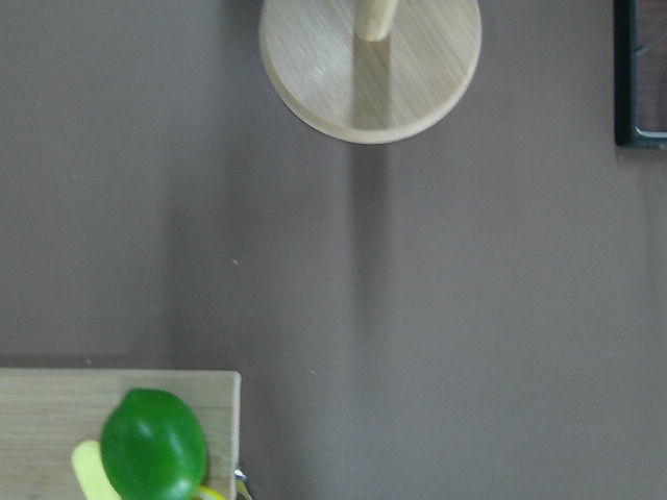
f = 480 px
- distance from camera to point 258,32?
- Around 13.2 in
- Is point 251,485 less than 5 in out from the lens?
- No
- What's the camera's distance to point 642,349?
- Around 13.0 in
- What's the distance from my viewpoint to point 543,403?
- Around 13.0 in
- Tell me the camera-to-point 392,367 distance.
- Around 12.9 in
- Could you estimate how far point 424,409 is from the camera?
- Around 12.9 in
